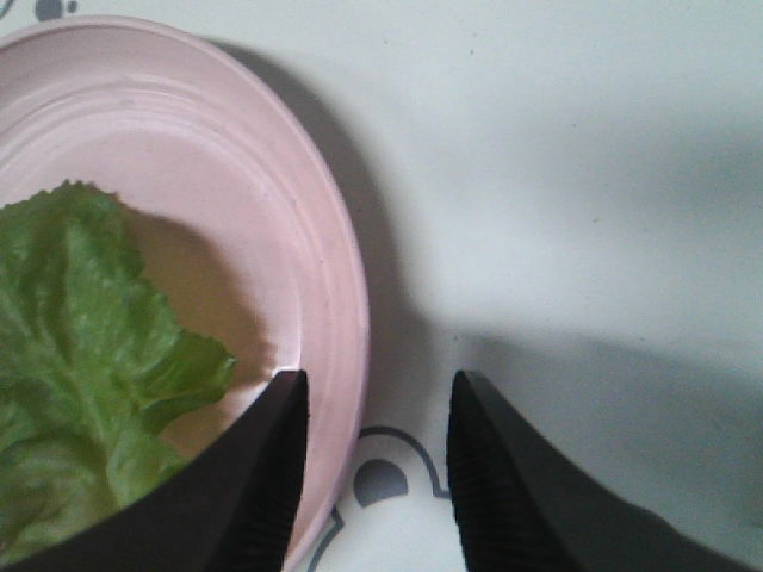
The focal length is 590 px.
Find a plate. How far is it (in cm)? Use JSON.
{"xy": [128, 106], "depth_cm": 21.3}
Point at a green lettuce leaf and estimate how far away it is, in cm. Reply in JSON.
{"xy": [101, 368], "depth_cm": 17.6}
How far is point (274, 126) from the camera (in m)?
0.19
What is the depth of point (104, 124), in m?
0.22
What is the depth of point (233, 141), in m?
0.20
